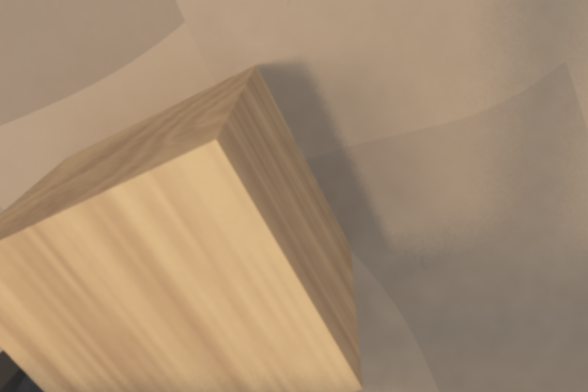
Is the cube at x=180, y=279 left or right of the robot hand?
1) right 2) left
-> 2) left
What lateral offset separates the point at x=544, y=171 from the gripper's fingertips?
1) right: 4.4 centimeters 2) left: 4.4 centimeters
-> 1) right: 4.4 centimeters
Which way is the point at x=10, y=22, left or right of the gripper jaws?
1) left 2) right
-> 1) left
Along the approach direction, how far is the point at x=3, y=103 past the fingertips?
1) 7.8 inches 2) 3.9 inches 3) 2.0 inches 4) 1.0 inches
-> 4) 1.0 inches
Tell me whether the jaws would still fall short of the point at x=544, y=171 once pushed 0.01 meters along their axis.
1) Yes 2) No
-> 1) Yes
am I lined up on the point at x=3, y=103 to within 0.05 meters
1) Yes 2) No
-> 2) No
